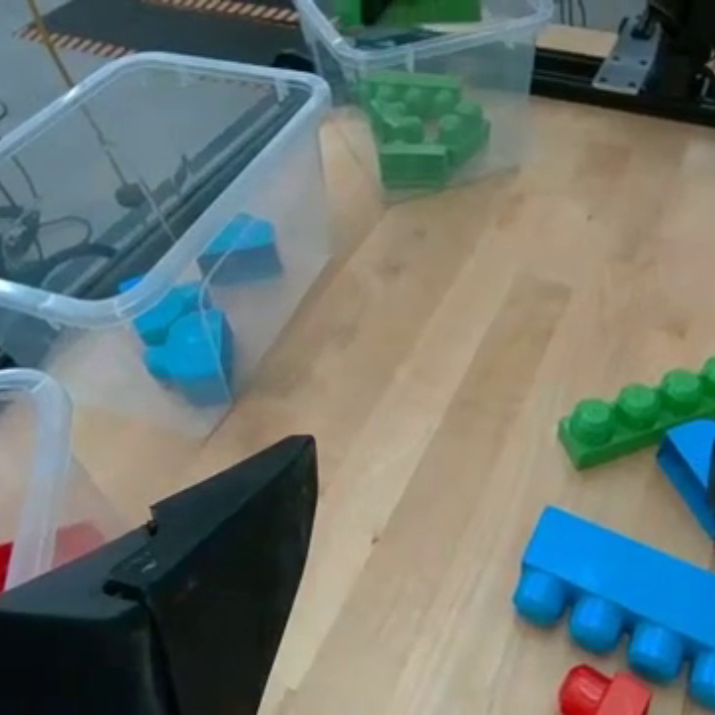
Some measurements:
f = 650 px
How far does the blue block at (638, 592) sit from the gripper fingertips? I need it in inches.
Something like 10.5 in.

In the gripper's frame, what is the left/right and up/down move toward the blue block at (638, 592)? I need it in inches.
Move the gripper 3.5 in to the right and 6.8 in down.

